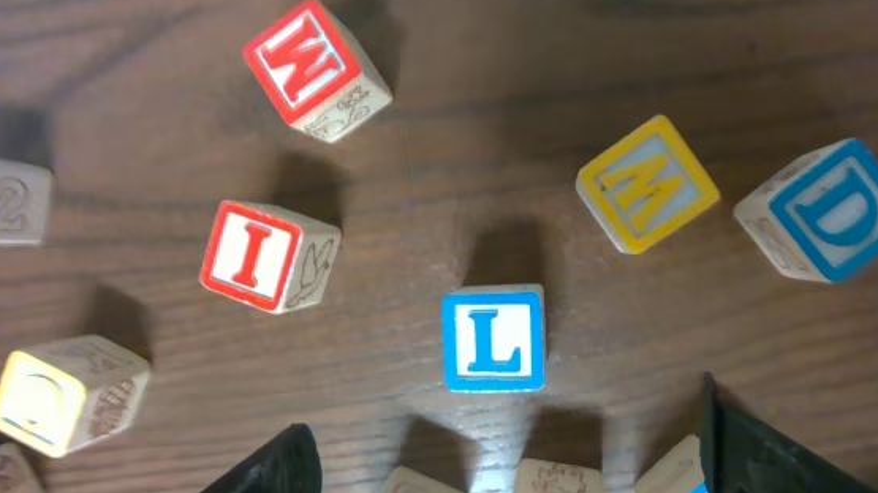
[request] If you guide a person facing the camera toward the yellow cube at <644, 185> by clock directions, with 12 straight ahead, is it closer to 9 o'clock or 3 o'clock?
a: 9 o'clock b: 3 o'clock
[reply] a
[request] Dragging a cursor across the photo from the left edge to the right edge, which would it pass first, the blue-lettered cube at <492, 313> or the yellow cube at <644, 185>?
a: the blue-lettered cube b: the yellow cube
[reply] a
